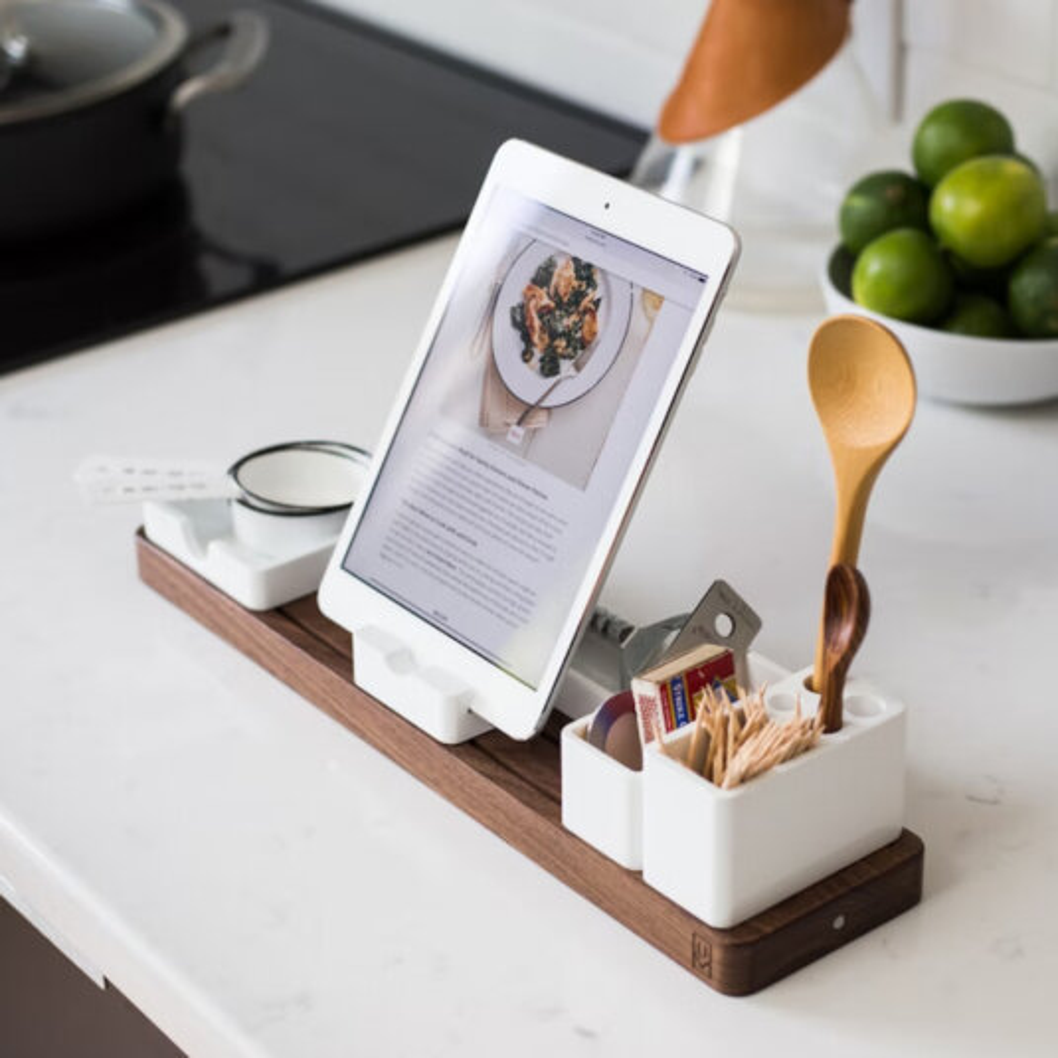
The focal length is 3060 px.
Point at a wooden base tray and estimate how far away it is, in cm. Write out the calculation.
Location: (534, 799)
Edge pixels: (143, 580), (831, 948)
Apparent size = sqrt((831 - 143)**2 + (948 - 580)**2) = 780 px
Real size ~ 28.0 cm
Distance = focal length * real size / apparent size = 3060 * 28.0 / 780 = 109.8 cm
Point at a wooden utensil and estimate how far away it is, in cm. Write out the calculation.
Location: (857, 422)
Edge pixels: (817, 687), (865, 319)
Apparent size = sqrt((865 - 817)**2 + (687 - 319)**2) = 371 px
Real size ~ 13.2 cm
Distance = focal length * real size / apparent size = 3060 * 13.2 / 371 = 108.9 cm
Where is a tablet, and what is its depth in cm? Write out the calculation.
Location: (529, 432)
Edge pixels: (410, 710), (617, 182)
Apparent size = sqrt((617 - 410)**2 + (710 - 182)**2) = 567 px
Real size ~ 21.0 cm
Distance = focal length * real size / apparent size = 3060 * 21.0 / 567 = 113.3 cm
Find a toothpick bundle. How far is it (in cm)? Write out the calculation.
Location: (742, 738)
Edge pixels: (663, 746), (821, 730)
Apparent size = sqrt((821 - 663)**2 + (746 - 730)**2) = 159 px
Real size ~ 5.4 cm
Distance = focal length * real size / apparent size = 3060 * 5.4 / 159 = 103.9 cm
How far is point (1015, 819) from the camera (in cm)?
112.3
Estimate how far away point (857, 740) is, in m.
1.048
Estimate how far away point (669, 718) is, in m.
1.048
